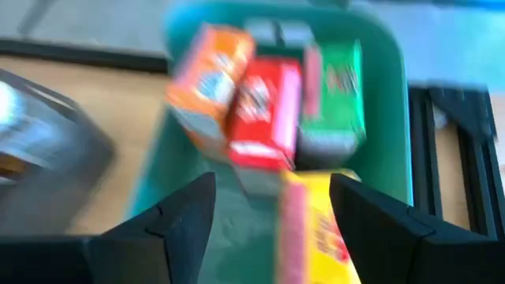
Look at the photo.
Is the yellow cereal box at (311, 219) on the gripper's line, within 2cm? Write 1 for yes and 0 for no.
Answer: 0
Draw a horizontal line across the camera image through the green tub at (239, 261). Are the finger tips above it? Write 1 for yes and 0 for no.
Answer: 1.
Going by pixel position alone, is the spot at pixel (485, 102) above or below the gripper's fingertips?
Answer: The spot at pixel (485, 102) appears above the gripper's fingertips in the photo.
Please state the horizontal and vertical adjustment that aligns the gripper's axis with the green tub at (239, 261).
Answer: Jog 2cm to the left and 13cm down.
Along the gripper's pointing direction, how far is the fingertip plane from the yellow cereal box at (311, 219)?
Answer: Roughly 2cm.
